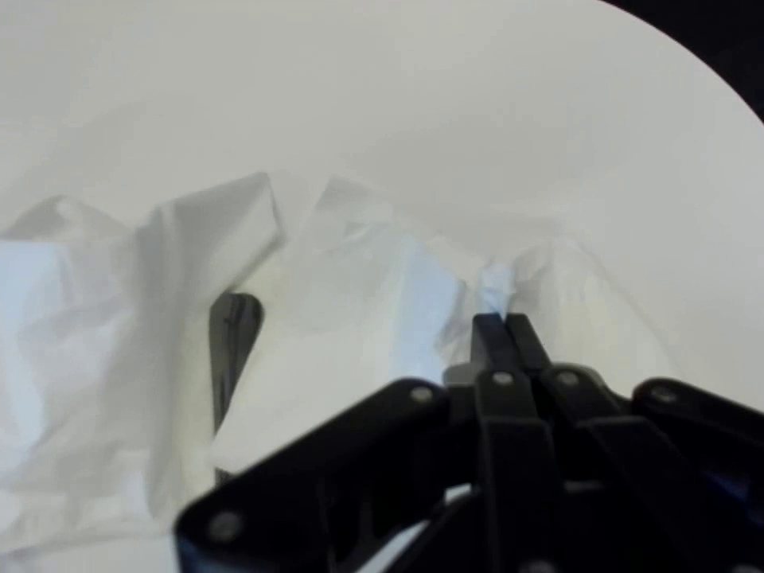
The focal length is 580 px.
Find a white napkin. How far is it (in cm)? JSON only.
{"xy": [29, 448], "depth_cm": 16.5}
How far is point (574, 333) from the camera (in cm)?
20.3
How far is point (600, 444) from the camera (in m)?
0.10
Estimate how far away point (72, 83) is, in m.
0.20
